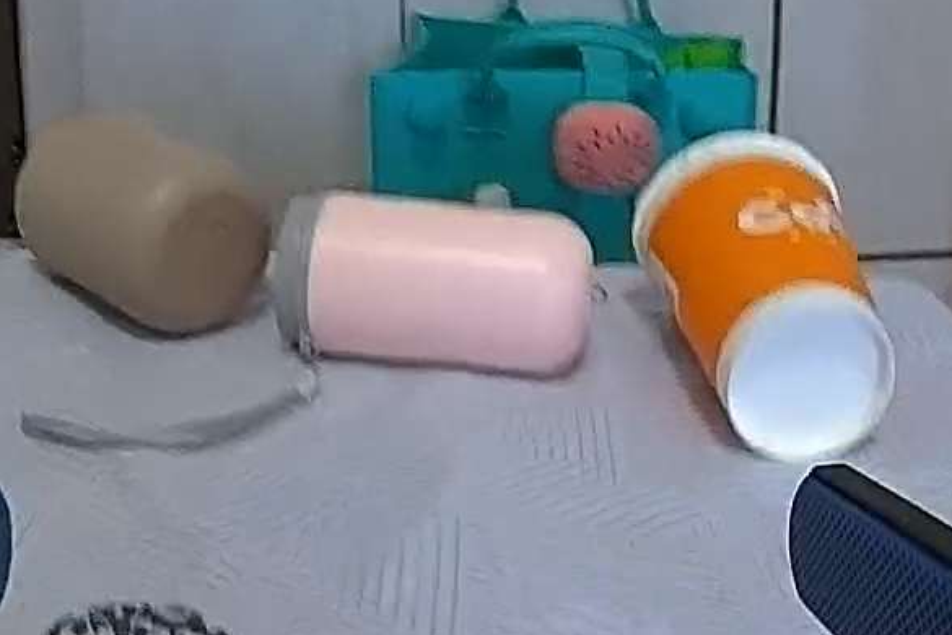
With the orange paper cup as the reference, is the pink tumbler to its left or right in the image?
left
Does the pink tumbler span more than 10 cm in width? Answer yes or no.
no
From what you can see, is the orange paper cup too wide to fit between fingers opened to 10 cm? Answer yes or no.
no
